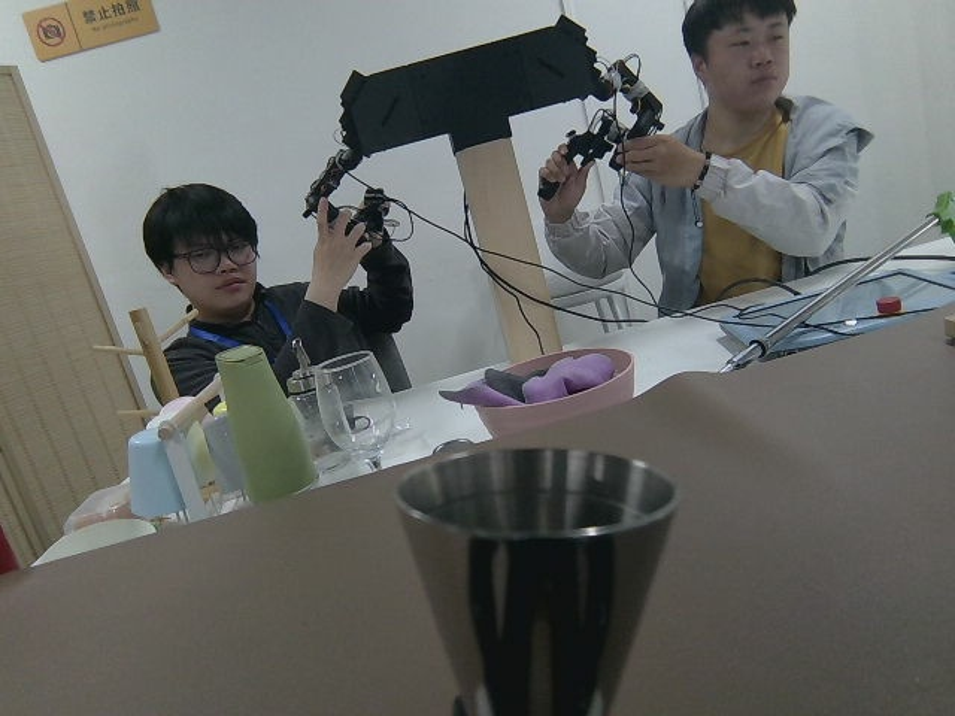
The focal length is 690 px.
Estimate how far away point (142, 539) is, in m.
0.630
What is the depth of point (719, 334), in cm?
112.3
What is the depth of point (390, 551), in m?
0.485
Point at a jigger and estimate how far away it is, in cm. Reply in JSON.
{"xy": [534, 543], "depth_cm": 12.0}
